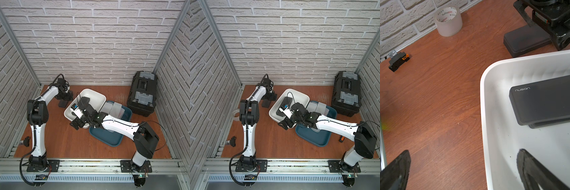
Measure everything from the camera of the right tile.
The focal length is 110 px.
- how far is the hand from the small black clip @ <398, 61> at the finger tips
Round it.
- 40cm.
